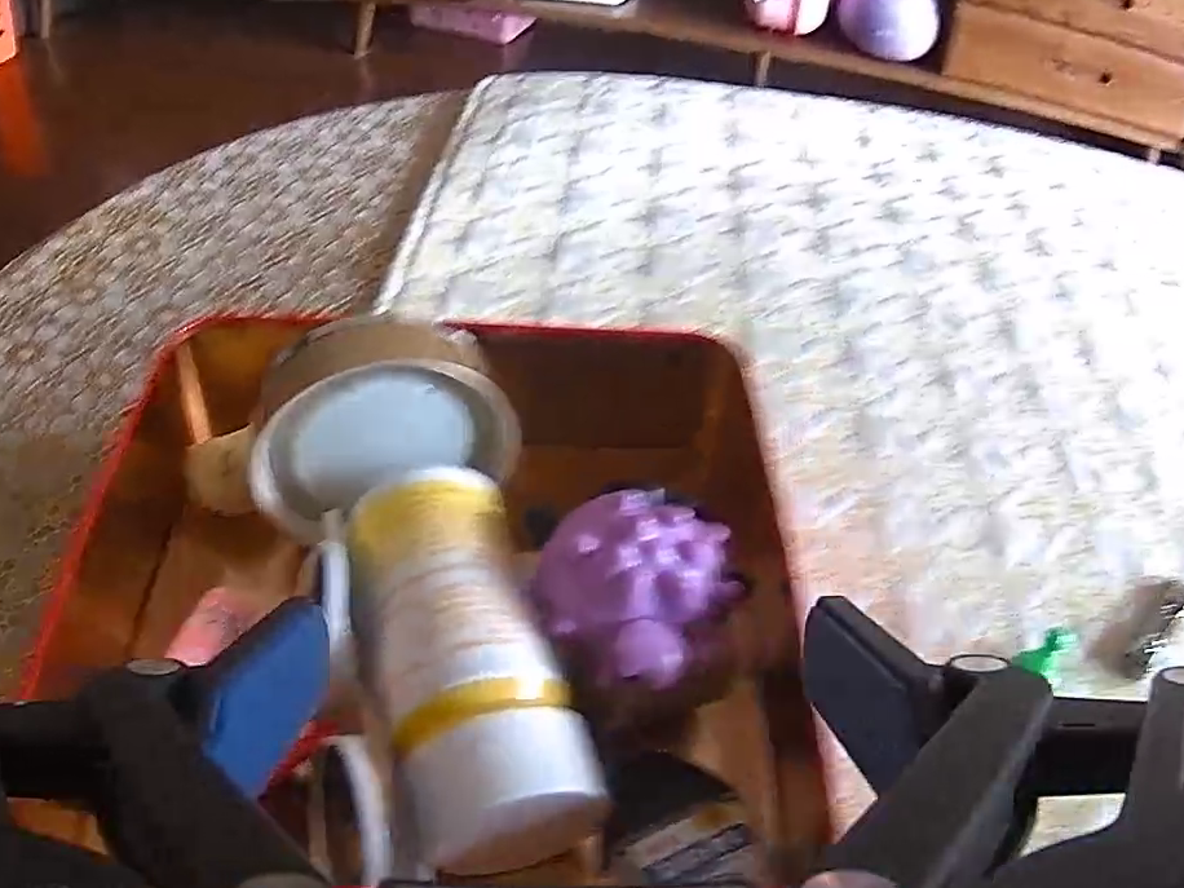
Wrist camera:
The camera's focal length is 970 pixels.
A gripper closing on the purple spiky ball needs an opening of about 41 millimetres.
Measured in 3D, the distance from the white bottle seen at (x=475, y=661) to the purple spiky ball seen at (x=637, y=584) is 43 millimetres.
